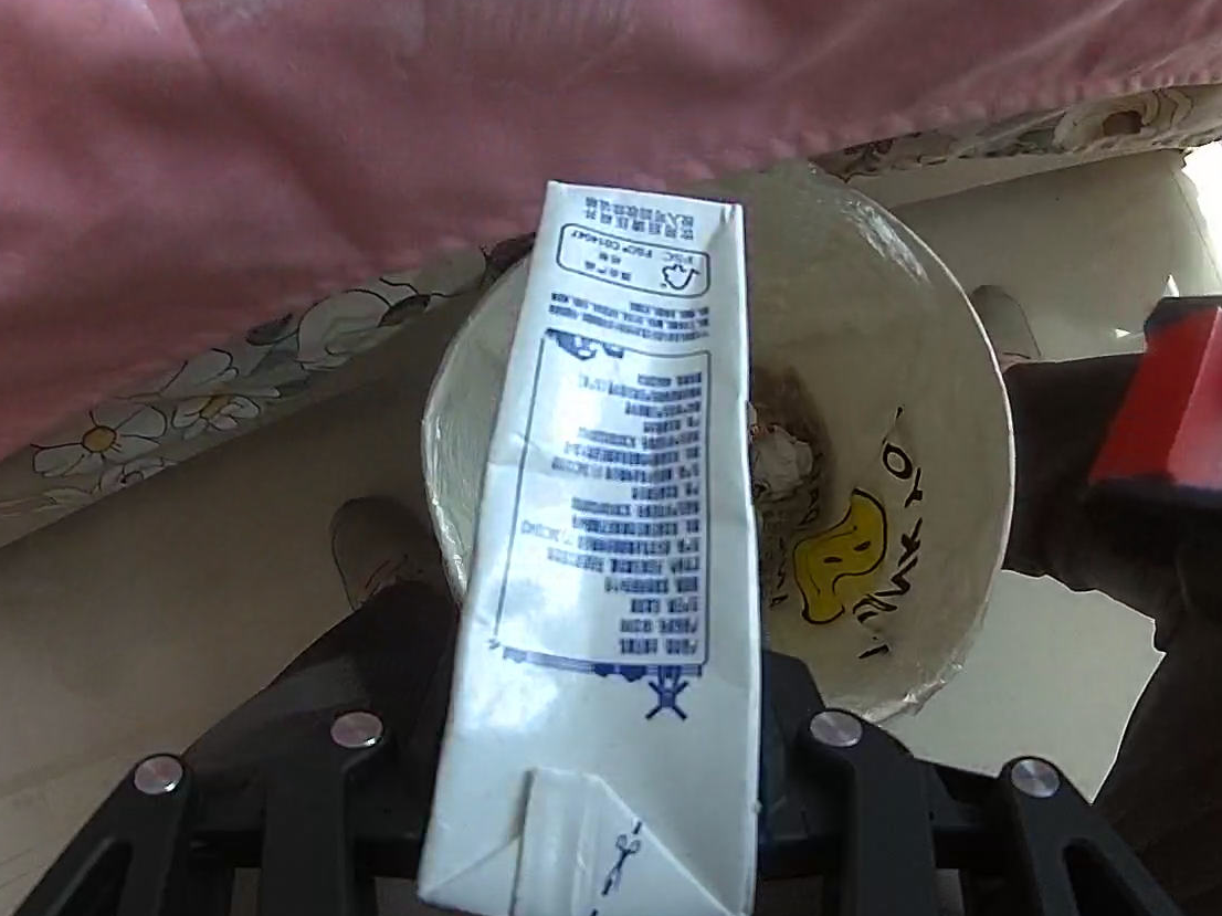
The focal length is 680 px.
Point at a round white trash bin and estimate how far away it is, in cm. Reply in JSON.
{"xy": [983, 388], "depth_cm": 26.6}
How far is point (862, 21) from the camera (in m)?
0.125
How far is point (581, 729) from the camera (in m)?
0.074
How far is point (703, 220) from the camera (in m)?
0.120
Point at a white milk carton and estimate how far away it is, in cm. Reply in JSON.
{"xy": [619, 543], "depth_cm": 8.8}
